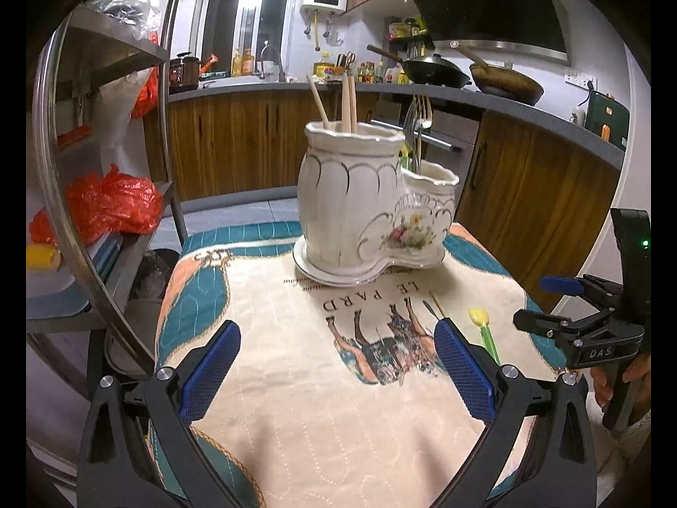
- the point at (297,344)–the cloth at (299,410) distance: 5.8 centimeters
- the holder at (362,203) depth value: 17.9 centimeters
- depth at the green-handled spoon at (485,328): 20.7 centimeters
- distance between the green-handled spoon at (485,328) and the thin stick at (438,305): 5.9 centimeters
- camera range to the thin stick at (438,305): 23.9 centimeters
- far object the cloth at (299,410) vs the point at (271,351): The point at (271,351)
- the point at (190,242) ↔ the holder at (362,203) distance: 22.8 centimeters
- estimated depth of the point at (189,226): 124.4 centimeters
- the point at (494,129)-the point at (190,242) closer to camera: The point at (190,242)
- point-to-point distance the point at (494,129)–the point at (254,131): 125.8 centimeters
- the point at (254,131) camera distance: 124.2 centimeters
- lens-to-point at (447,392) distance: 15.6 centimeters
